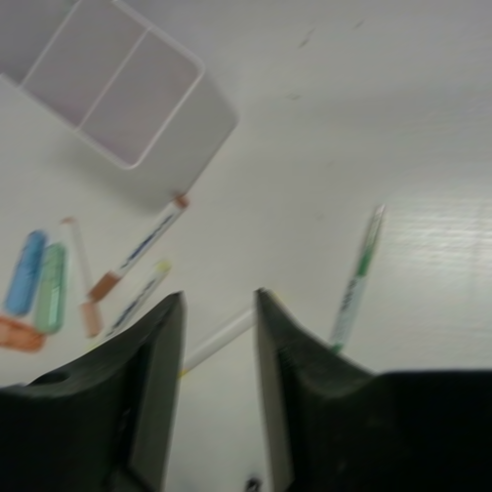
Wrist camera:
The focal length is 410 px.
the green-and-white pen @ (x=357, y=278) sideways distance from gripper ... 3.6 in right
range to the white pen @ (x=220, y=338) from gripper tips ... 6.6 in
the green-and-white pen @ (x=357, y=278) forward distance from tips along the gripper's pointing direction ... 3.2 in
